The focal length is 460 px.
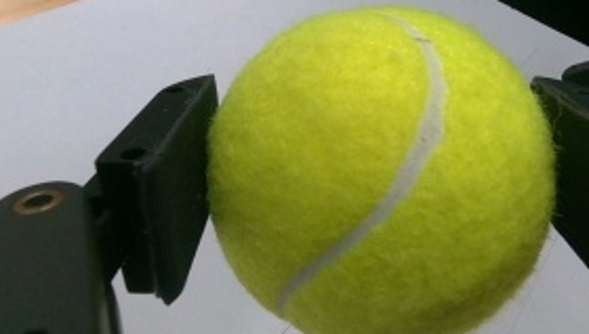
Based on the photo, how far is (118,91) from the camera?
32.3 cm

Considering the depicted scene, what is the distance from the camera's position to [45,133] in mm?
291

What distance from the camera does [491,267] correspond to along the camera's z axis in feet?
0.237

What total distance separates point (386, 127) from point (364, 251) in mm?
20

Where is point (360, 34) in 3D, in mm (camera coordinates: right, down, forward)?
(12, -23, 78)

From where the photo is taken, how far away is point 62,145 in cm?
28.6

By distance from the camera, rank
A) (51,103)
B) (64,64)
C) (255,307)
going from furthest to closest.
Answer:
(64,64) > (51,103) > (255,307)

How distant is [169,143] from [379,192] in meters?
0.037

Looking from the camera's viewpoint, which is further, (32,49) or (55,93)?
(32,49)

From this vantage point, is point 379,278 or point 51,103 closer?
point 379,278

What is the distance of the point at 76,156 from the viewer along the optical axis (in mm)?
283

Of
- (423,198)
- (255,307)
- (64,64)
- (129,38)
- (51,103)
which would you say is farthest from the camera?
(129,38)

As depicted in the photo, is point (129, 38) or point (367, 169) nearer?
point (367, 169)

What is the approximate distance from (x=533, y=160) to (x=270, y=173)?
0.147 feet

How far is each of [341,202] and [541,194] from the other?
0.036 meters

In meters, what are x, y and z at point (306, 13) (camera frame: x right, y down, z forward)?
(0.012, -0.142, 0.419)

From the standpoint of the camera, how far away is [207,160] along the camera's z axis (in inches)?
3.84

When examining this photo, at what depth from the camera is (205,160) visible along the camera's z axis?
0.099 metres

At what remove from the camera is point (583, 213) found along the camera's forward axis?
8.3 centimetres

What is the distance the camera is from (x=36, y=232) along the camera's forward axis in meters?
0.069

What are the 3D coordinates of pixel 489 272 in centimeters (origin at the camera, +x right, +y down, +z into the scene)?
(3.2, 1.7, 7.3)

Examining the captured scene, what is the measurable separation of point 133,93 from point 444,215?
0.291 metres

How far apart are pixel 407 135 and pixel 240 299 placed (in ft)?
0.616
